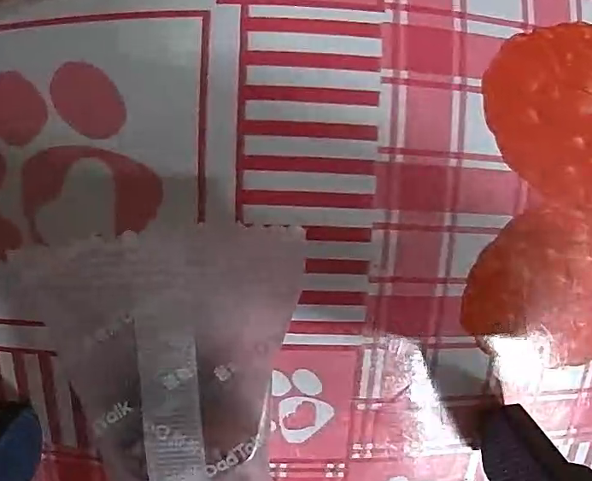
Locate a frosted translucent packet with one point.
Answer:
[186, 379]

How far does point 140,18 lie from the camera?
0.099m

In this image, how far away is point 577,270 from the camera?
0.116 meters

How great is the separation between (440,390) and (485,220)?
41mm

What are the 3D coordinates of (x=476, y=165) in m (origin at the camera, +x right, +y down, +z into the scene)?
(0.039, -0.016, 0.109)

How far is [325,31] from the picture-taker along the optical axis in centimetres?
10.2

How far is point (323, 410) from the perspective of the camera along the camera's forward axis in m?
0.118

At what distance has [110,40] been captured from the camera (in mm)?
99

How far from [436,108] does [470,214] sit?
2.4 cm

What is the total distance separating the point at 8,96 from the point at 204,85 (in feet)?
0.144

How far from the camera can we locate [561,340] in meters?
0.119

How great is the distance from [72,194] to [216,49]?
1.69 inches

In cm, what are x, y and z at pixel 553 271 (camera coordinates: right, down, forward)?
(6.2, 0.7, 11.5)

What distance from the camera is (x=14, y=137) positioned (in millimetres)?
101

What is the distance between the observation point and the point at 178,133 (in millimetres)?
104
